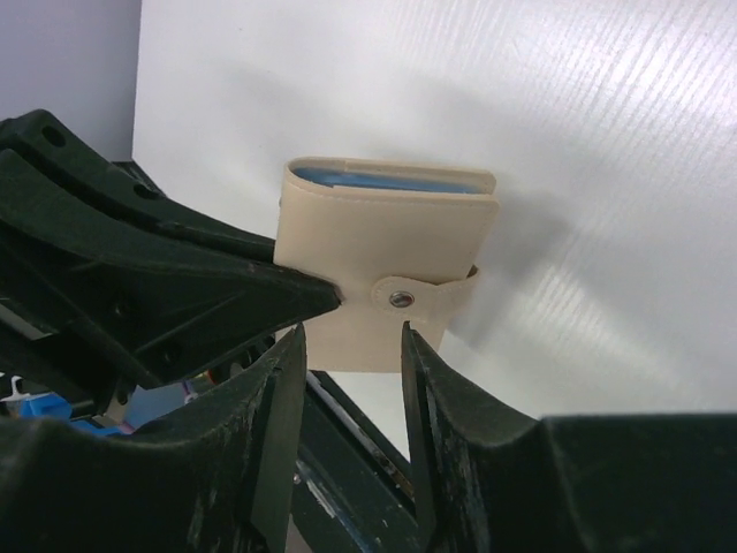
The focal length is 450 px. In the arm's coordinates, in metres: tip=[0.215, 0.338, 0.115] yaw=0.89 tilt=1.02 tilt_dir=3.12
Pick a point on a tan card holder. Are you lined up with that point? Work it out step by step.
Tan card holder: pixel (397, 250)
Where the gripper would land if lowered straight down: (456, 311)
Offset right in the picture ~ -0.004 m
Offset up in the picture ~ 0.027 m
Picture right, in the arm's axes = (cos(yaw), sin(yaw)) = (cos(0.89), sin(0.89)) = (0.629, 0.777)
Picture up, in the arm's axes = (-sin(yaw), cos(yaw)) = (-0.777, 0.629)
Move = offset right * picture right + offset up * picture up = -0.004 * (0.629, 0.777) + 0.027 * (-0.777, 0.629) = (-0.023, 0.014) m
Target = tip + move = (0.215, 0.338) + (-0.023, 0.014) = (0.192, 0.352) m
Length of the move = sqrt((-0.023)**2 + 0.014**2) = 0.027 m
Lined up (within 0.02 m)? 0.027 >= 0.02, so no
